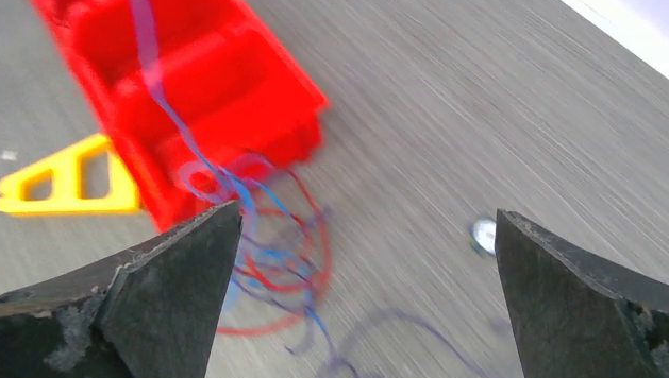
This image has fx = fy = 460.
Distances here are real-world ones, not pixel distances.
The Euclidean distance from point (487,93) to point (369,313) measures 10 in.
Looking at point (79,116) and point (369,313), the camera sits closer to point (369,313).
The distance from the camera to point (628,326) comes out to 3 in.
